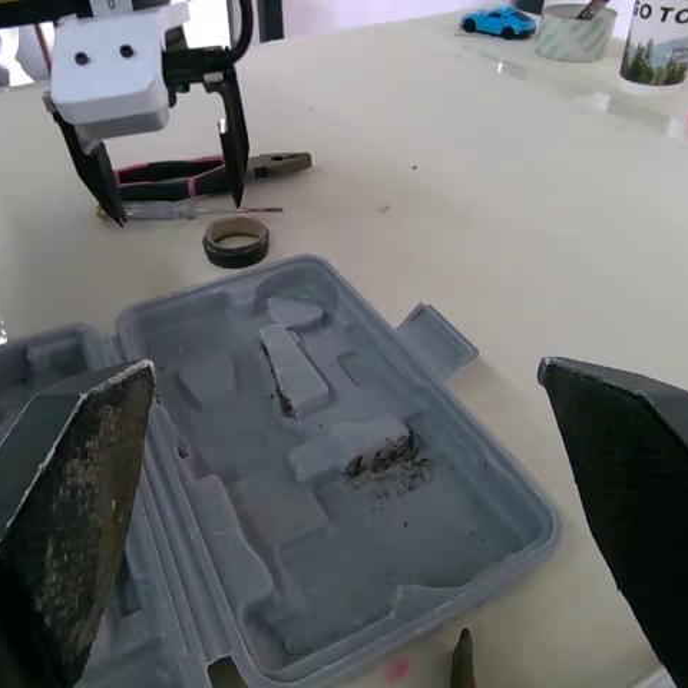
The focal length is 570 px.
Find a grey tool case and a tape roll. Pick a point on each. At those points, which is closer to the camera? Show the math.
Grey tool case: at (330, 509), depth ≈ 21.5 cm
Tape roll: at (225, 257), depth ≈ 34.8 cm
Depths: 21.5 < 34.8
Closer: grey tool case
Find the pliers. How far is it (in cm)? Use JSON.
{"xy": [177, 179], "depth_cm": 42.2}
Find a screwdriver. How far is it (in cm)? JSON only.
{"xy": [136, 208], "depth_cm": 39.4}
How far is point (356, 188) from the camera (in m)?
0.440
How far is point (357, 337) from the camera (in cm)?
28.5
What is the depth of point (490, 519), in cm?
21.0
